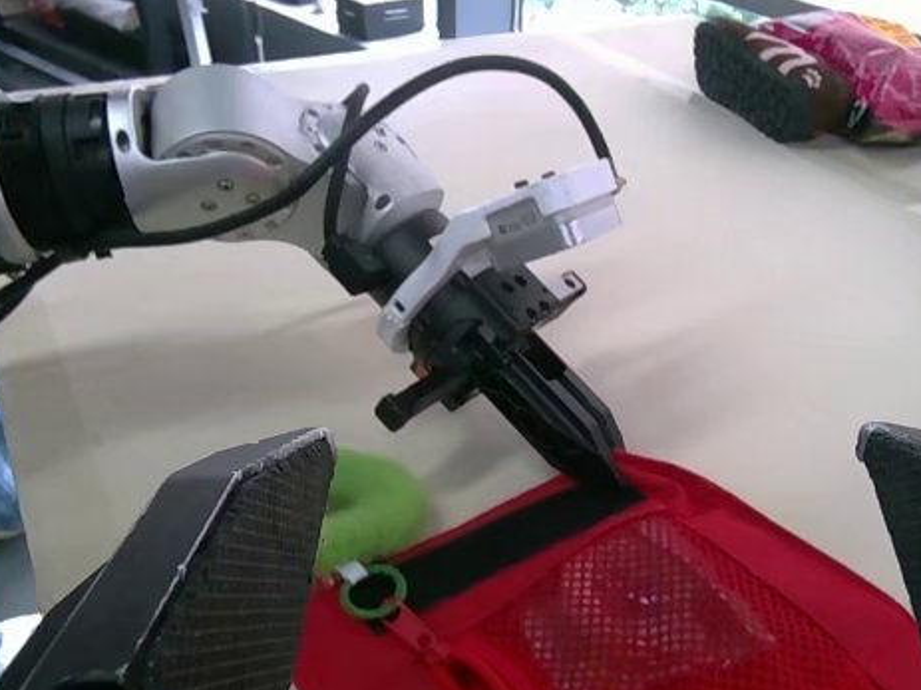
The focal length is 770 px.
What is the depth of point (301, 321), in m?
0.40
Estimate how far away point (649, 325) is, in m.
0.40
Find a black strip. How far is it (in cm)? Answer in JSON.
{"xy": [458, 565], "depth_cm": 27.8}
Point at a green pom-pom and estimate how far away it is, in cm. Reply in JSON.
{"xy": [378, 502], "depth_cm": 28.6}
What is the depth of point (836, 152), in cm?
60.2
